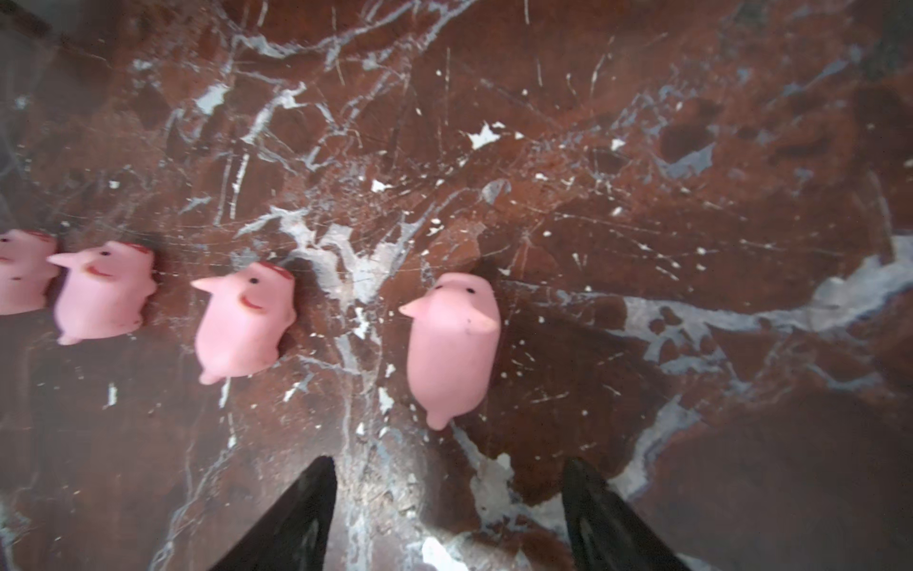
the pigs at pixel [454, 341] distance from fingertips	3.6 cm
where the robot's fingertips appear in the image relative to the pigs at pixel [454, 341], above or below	below
